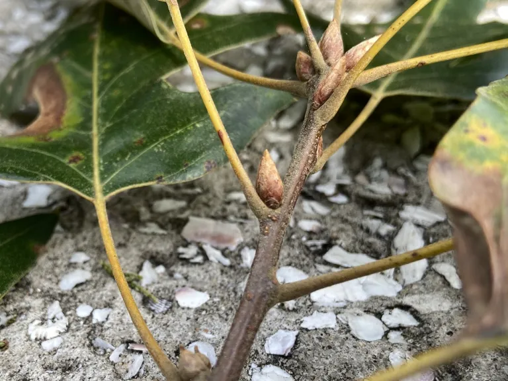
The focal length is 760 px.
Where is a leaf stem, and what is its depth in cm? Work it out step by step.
Pixel: (128, 297)
Edge pixels: (94, 202), (170, 380)
Span in pixels = √((170 − 94)² + (380 − 202)²) = 194 px
Actual span ≈ 2.1 cm
Depth = focal length × actual span / span in pixels = 760 × 2.1 / 194 = 8.2 cm
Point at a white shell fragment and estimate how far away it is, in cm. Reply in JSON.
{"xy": [212, 233], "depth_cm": 10.5}
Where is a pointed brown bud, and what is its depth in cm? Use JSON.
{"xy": [269, 182], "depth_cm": 8.0}
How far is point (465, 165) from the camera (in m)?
0.068
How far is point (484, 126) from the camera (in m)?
0.071
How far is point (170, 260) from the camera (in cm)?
10.2
